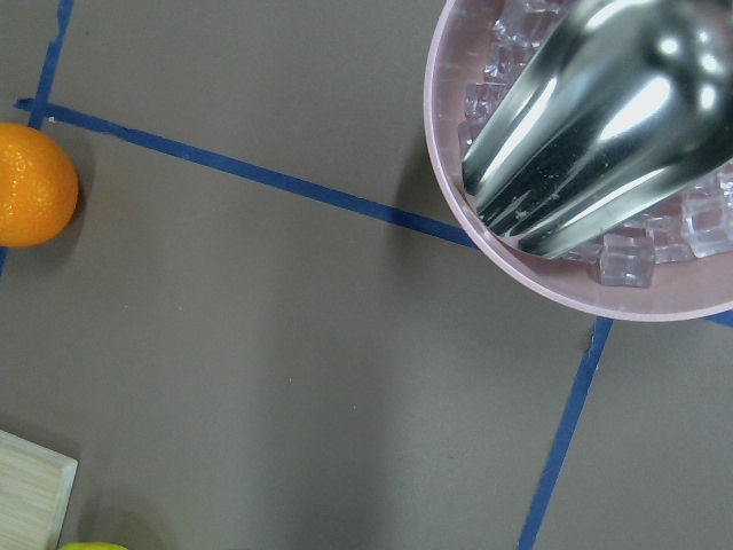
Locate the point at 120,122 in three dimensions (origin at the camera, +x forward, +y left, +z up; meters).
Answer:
(0.360, 0.168, 0.103)

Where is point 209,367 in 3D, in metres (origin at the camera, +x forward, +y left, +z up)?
(0.363, 0.109, -0.064)

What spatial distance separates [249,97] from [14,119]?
170mm

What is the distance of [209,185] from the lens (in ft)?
1.167

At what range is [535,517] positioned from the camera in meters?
0.344

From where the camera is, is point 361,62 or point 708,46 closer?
point 708,46

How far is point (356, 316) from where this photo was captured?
350 mm

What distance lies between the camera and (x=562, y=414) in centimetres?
33.9

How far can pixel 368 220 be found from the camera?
0.345 m

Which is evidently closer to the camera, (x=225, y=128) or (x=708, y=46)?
(x=708, y=46)

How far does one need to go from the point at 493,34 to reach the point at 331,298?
0.605 ft

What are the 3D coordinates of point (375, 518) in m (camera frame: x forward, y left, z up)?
(0.356, -0.005, -0.165)

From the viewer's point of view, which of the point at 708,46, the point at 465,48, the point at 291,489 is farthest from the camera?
the point at 291,489

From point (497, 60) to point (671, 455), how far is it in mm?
265

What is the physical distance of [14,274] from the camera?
14.76 inches

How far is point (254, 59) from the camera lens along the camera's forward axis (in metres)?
0.347

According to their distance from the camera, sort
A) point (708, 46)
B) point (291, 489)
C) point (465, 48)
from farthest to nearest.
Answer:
point (291, 489) → point (465, 48) → point (708, 46)

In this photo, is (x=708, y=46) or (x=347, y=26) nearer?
(x=708, y=46)

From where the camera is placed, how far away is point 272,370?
0.358 metres

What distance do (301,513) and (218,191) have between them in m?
0.226

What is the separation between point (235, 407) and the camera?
36.2 centimetres

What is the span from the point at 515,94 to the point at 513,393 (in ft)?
0.610

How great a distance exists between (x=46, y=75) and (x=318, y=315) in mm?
251
